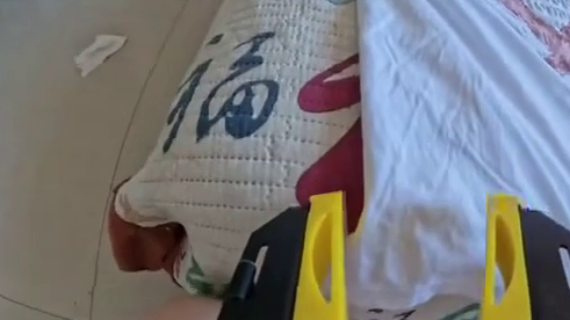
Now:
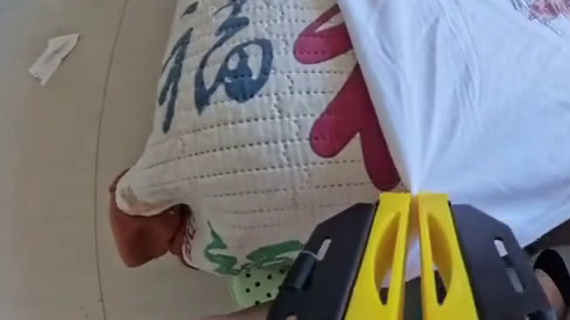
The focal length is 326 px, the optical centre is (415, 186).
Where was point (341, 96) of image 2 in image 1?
[334, 151]
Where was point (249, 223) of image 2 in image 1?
[224, 257]
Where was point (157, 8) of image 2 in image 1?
[205, 31]
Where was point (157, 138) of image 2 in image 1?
[156, 156]
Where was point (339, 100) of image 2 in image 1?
[331, 154]
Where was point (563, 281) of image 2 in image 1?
out of view
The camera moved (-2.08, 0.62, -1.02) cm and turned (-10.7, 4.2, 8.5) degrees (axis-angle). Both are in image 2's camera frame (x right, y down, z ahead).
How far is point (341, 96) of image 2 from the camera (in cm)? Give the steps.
Same point in image 1: (334, 151)
Lens distortion: small
Without the rotation = (334, 151) rotated by (10.7, -4.2, -8.5) degrees = (295, 101)
Disparity in x = 295 − 341 = -46 px
Pixels from centre = 295 − 415 = -120 px
Depth = (focal length × move right − pixels from centre × move ahead) / disparity = (326 × (-2.08) − (-120) × (-1.02)) / (-46) = (-678.08 − 122.4) / (-46) = -800.48 / (-46) = 17.4 cm
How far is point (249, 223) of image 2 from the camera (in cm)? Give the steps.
Same point in image 1: (224, 257)
Lens distortion: too large to triangulate
Depth by eye ≈ 18.4 cm
